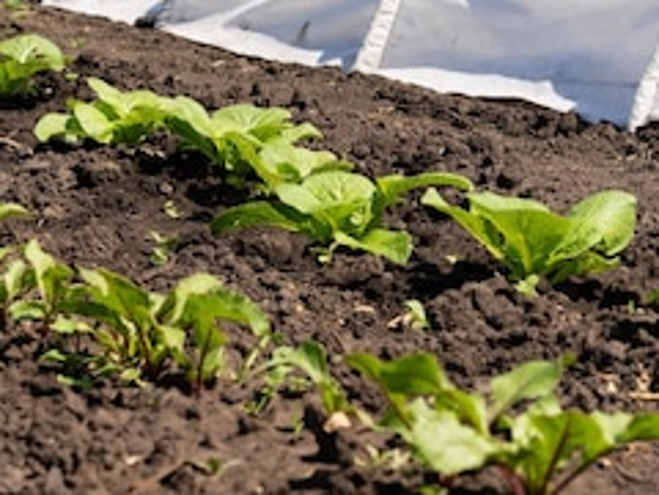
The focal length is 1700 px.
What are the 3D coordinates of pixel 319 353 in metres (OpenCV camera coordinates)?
(-0.02, 0.17, 2.80)

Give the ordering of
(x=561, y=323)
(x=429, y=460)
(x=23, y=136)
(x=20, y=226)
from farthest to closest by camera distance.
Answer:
(x=23, y=136), (x=20, y=226), (x=561, y=323), (x=429, y=460)

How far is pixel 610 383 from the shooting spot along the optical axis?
3278 millimetres

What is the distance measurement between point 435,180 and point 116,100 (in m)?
1.37

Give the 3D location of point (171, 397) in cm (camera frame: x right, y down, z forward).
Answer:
(-28, 26, 297)

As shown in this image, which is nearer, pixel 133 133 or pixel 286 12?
pixel 133 133

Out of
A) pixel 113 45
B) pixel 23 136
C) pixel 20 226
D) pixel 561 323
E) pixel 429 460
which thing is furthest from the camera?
pixel 113 45

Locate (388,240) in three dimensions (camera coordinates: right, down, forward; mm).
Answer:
(128, -16, 3771)

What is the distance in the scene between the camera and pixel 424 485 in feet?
8.65

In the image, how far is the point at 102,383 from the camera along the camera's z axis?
10.2 ft

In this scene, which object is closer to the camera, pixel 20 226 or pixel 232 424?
pixel 232 424

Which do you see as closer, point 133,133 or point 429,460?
point 429,460

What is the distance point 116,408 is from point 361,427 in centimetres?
44

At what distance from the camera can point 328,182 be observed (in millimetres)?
3969

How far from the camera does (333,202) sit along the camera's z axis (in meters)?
3.86

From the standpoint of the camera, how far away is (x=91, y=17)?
25.8 ft

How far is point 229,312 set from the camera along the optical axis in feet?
9.38

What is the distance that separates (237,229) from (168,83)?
2016 mm

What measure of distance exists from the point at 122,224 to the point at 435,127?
1516mm

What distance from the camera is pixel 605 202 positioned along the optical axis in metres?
3.76

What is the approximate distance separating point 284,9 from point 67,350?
13.0 ft

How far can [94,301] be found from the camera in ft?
10.2

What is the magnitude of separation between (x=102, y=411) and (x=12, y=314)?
0.46 m
